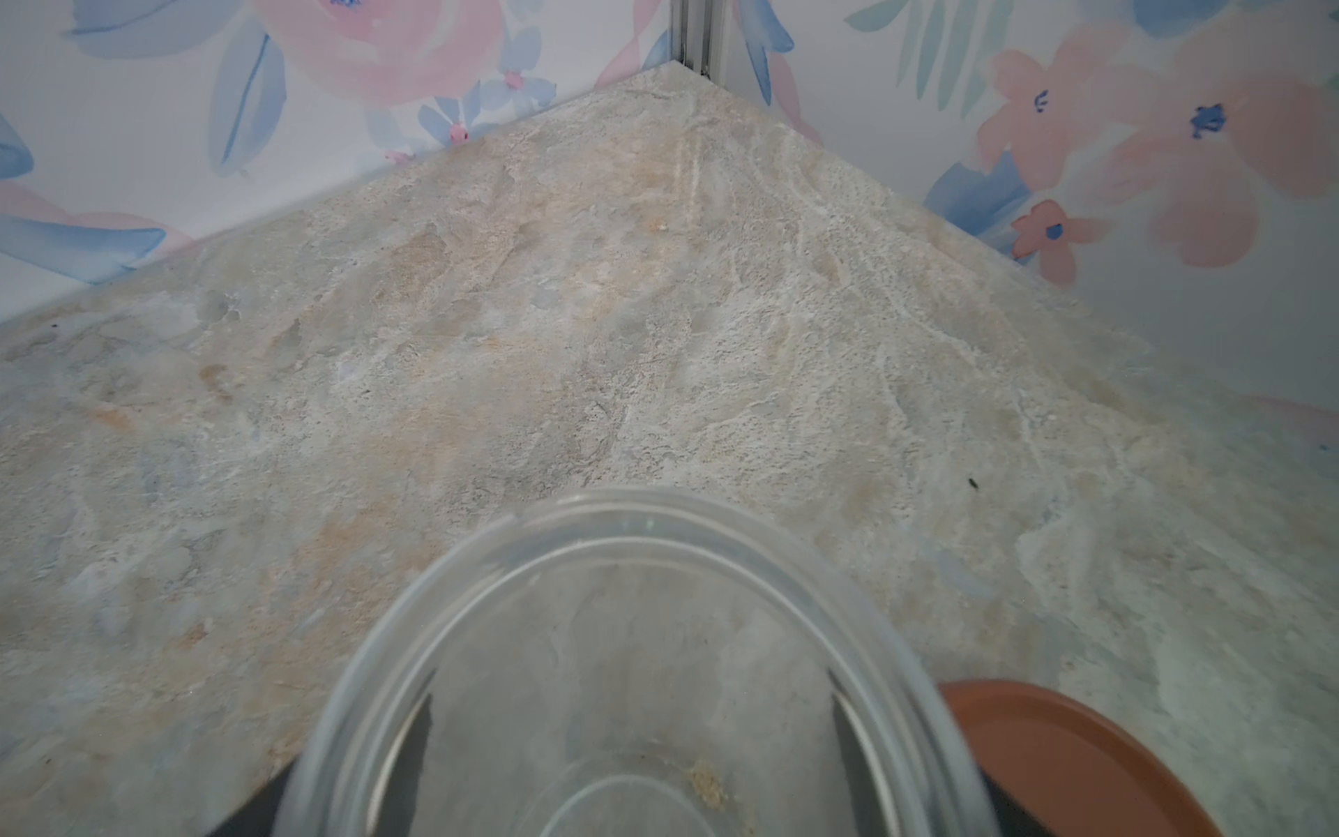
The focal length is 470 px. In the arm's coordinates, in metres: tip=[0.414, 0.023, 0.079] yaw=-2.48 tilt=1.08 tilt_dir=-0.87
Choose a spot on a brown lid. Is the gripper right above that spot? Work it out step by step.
Brown lid: at (1067, 762)
Going straight down, the gripper lands at: (655, 719)
Offset right in the image ≈ 0.113 m
Offset up in the image ≈ -0.009 m
Image right, in the arm's axes = (cos(yaw), sin(yaw)) = (cos(-2.48), sin(-2.48)) = (-0.789, -0.614)
Image up, in the arm's axes = (-sin(yaw), cos(yaw)) = (0.614, -0.789)
Move = offset right · image right + offset up · image up = 0.113 · (-0.789, -0.614) + (-0.009) · (0.614, -0.789) = (-0.095, -0.062) m
Goal = tip + move = (0.414, 0.023) + (-0.095, -0.062) = (0.319, -0.039) m
Length of the move = √((-0.095)² + (-0.062)²) = 0.113 m
Lined up (within 0.02 m)? 0.113 ≥ 0.02, so no
